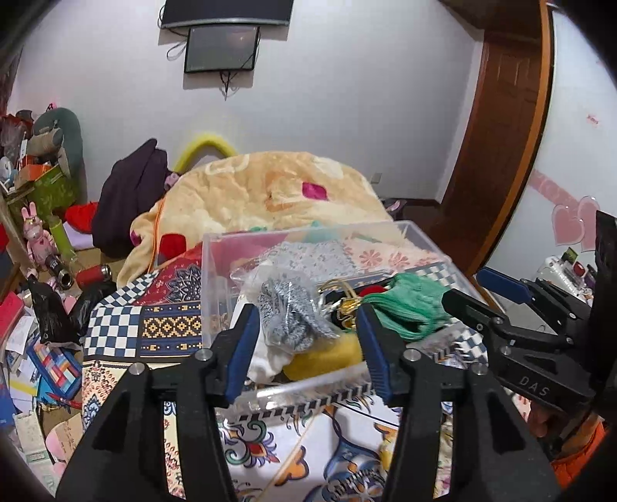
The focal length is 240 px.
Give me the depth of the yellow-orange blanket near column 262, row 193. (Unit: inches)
26.9 in.
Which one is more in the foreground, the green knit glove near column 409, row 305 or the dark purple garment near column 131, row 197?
The green knit glove.
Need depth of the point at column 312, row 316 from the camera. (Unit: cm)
16.0 cm.
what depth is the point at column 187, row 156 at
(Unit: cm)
124.1 cm.
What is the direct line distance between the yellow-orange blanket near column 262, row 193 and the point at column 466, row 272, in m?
1.356 m.
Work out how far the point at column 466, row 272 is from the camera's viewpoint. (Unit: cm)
129.8 cm.
